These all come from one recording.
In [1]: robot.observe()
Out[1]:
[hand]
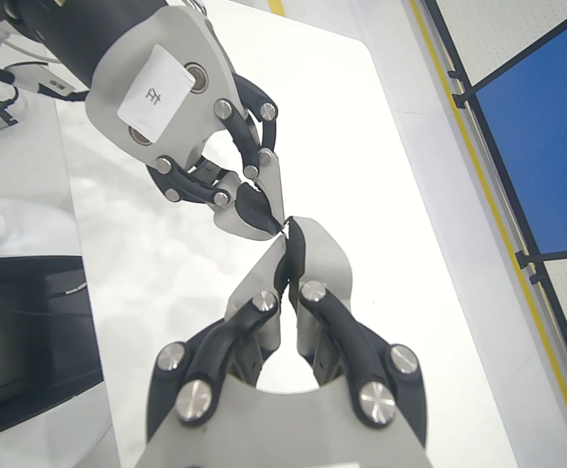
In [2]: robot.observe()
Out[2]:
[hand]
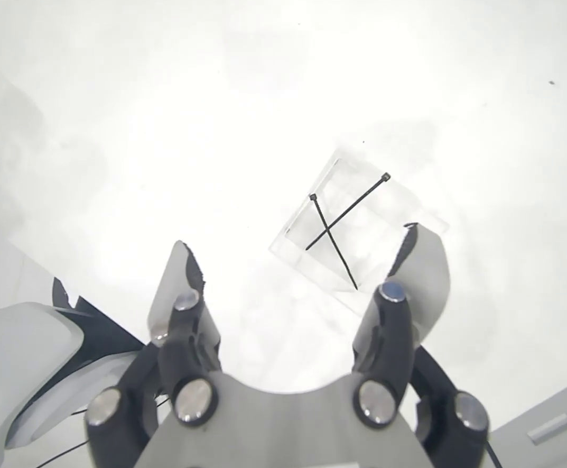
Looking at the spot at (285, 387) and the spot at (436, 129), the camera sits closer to the spot at (436, 129).
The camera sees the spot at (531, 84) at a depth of 144 millimetres.
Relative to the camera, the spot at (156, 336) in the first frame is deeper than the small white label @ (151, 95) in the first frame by 153 millimetres.
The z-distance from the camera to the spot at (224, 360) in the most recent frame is 287 millimetres.
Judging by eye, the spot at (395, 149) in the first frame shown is 460 millimetres from the camera.
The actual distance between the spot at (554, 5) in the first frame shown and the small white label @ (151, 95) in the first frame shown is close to 2424 millimetres.
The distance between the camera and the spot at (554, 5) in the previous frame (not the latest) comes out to 1250 millimetres.
